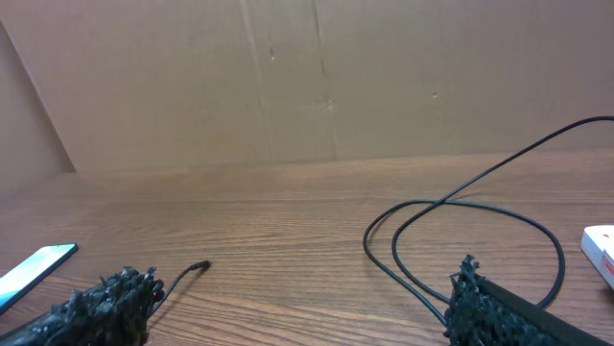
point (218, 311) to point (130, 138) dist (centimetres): 64.1
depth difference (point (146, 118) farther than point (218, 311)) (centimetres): 42.8
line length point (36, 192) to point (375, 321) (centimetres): 97.0
